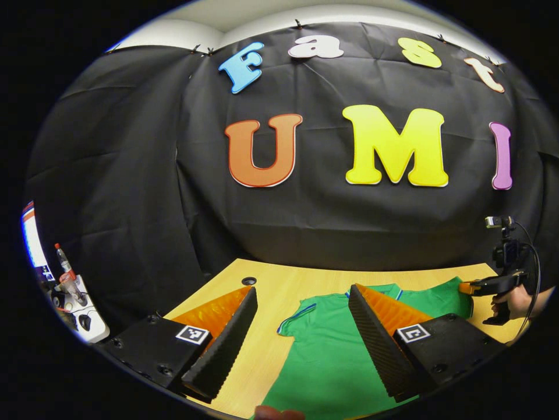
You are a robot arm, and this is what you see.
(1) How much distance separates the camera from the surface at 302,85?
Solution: 528 mm
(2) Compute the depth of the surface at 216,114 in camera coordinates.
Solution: 665 mm
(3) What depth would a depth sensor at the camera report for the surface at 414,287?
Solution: 402 mm
